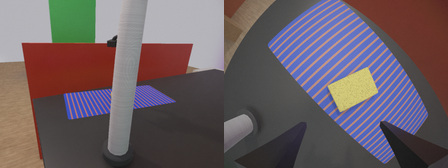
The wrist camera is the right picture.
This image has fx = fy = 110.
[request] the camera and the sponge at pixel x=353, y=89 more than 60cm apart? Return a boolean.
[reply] False
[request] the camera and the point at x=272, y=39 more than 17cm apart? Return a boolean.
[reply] True
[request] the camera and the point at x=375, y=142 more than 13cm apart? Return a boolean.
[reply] True
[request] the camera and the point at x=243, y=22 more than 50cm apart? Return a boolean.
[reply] True
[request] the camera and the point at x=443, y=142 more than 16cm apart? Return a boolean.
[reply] True
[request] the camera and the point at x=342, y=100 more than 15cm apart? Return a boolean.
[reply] True
